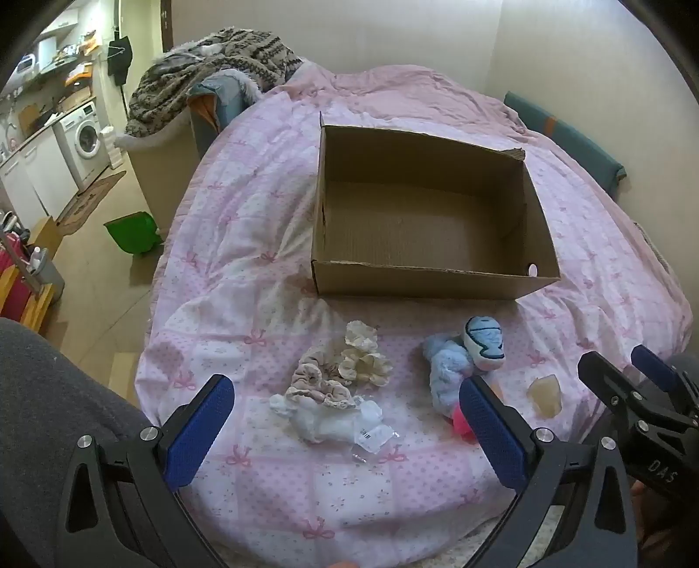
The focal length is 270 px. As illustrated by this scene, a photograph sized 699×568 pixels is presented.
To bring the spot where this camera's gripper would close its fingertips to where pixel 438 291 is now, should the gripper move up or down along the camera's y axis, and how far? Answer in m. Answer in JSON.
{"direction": "up", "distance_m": 0.041}

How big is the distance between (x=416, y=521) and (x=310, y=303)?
9.67 inches

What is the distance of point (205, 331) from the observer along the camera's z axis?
0.263 meters

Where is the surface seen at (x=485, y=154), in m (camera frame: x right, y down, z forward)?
(0.188, -0.193, 0.291)

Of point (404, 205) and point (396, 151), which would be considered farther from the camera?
point (404, 205)

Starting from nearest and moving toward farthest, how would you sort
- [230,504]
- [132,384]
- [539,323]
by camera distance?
[230,504]
[539,323]
[132,384]

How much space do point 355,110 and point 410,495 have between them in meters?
1.092

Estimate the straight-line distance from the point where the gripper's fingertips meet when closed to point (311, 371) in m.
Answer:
0.096

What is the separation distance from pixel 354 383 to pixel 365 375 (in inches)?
0.60

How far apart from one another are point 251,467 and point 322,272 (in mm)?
186

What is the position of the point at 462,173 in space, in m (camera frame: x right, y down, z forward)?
(0.169, -0.180, 0.336)

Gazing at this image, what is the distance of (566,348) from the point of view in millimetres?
269

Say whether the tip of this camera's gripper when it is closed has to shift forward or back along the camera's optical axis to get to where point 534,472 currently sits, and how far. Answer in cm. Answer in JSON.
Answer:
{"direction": "back", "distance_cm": 8.4}

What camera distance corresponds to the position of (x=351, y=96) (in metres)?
1.010

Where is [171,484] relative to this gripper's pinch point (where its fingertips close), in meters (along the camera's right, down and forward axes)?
(-0.050, 0.019, -0.080)

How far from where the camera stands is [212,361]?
0.241m

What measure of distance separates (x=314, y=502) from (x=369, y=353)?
5.48 inches

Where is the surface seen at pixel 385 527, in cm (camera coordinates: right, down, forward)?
(3.0, 17.8, 15.0)

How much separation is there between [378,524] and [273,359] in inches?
7.15

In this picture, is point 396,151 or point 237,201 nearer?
point 396,151

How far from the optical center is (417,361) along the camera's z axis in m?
0.267

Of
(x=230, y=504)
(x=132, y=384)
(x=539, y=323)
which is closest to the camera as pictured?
(x=230, y=504)

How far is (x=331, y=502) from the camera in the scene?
0.161 metres

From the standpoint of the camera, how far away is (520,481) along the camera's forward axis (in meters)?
0.052

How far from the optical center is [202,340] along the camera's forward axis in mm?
255

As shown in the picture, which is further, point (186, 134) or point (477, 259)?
point (186, 134)

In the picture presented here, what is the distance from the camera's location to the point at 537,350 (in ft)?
0.868
